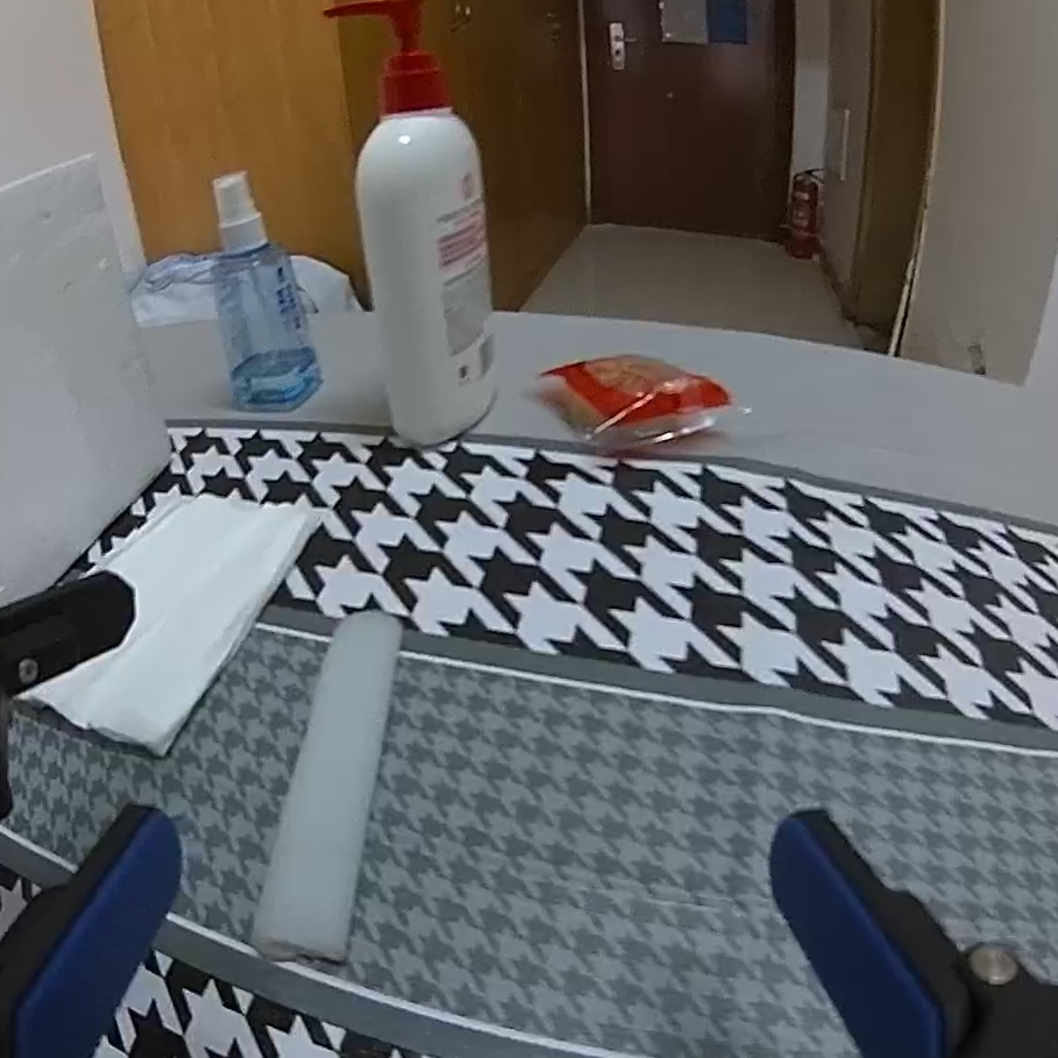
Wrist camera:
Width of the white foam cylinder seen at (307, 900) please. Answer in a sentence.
Measured across, the white foam cylinder seen at (307, 900) comes to 22 millimeters.
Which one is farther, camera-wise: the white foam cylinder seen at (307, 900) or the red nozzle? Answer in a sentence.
Seen from the camera, of the white foam cylinder seen at (307, 900) and the red nozzle the further one is the red nozzle.
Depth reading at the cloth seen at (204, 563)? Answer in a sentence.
The cloth seen at (204, 563) appears at a camera distance of 252 millimeters.
